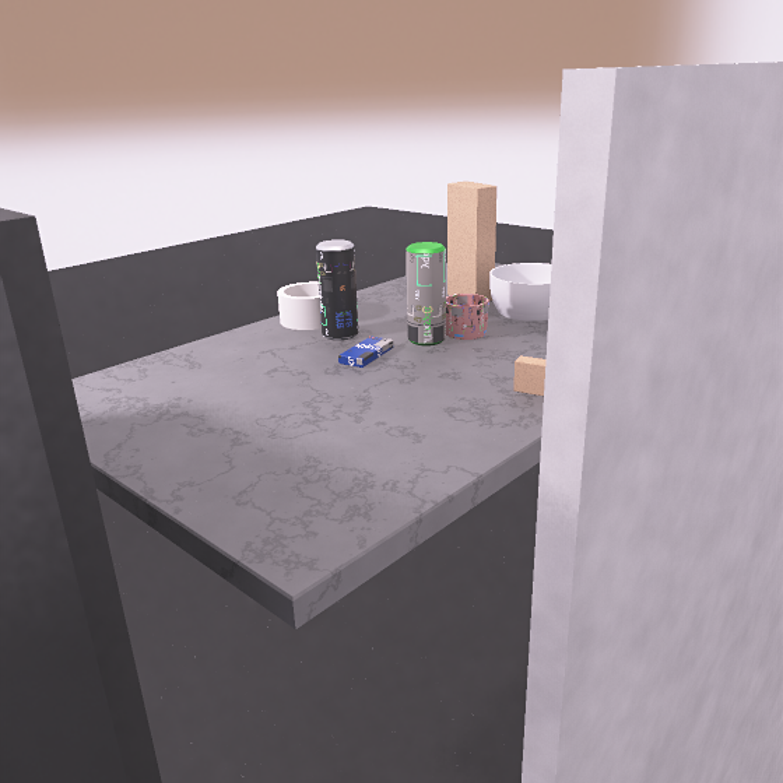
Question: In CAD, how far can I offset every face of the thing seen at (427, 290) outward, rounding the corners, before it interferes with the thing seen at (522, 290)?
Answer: About 12 centimeters

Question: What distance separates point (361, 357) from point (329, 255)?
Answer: About 15 centimeters

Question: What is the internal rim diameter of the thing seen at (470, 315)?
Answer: About 6 centimeters

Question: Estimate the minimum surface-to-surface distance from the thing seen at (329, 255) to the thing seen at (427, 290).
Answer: About 7 centimeters

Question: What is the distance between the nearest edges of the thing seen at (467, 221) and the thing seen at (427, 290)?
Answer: About 16 centimeters

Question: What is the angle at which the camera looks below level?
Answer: About 24°

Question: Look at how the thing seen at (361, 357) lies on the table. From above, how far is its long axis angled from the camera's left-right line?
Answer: About 61°

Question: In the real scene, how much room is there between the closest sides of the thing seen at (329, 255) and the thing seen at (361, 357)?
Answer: About 4 centimeters

